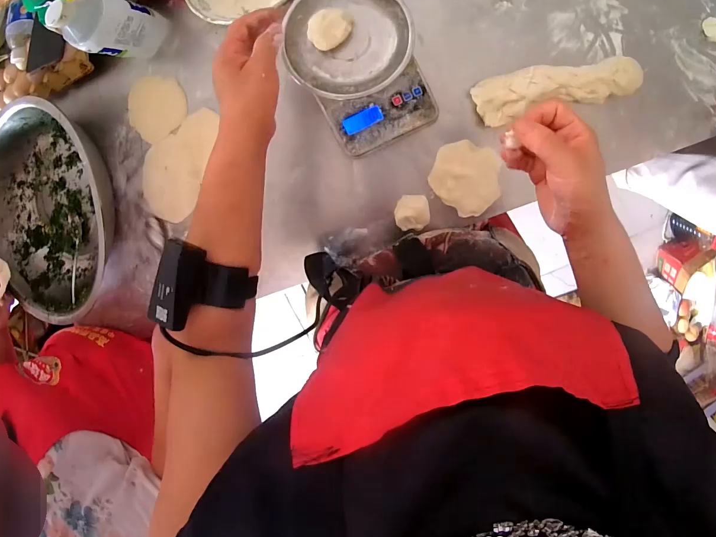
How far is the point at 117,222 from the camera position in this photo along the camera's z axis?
1.731 feet

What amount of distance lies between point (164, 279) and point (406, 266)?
10.28 inches

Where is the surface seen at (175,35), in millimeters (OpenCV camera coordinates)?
(-280, -335, 406)

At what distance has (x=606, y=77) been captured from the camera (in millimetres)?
387

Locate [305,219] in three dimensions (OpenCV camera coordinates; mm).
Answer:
(-82, -76, 561)

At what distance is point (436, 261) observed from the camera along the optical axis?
1.337 ft

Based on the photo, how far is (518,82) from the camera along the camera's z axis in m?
0.401

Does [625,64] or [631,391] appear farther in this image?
[625,64]

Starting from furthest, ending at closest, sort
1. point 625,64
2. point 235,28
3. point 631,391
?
point 625,64, point 235,28, point 631,391

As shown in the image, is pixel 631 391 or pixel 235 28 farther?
pixel 235 28

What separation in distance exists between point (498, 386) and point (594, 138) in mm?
224

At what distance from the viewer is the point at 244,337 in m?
0.329

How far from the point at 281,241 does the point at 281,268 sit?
4.0 cm

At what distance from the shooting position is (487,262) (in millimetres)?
413

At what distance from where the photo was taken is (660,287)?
1371 mm

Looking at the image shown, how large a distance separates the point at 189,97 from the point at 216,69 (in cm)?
22.8

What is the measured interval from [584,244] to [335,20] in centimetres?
34.5

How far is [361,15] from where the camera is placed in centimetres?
36.0

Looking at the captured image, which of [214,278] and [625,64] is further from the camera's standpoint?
[625,64]

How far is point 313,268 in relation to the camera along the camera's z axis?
465 millimetres

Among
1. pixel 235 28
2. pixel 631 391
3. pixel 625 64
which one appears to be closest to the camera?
pixel 631 391

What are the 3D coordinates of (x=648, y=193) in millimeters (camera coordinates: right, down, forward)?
(900, -219, 847)

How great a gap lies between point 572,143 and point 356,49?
28.0 centimetres
